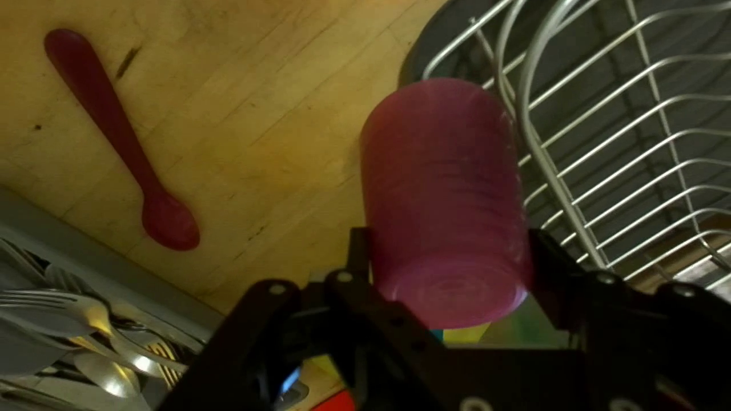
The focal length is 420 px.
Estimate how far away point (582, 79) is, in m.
0.252
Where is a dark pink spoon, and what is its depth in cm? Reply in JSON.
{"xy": [168, 221], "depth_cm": 28.7}
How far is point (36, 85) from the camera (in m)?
0.227
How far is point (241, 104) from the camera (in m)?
0.256
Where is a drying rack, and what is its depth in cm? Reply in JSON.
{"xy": [641, 203], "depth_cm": 31.6}
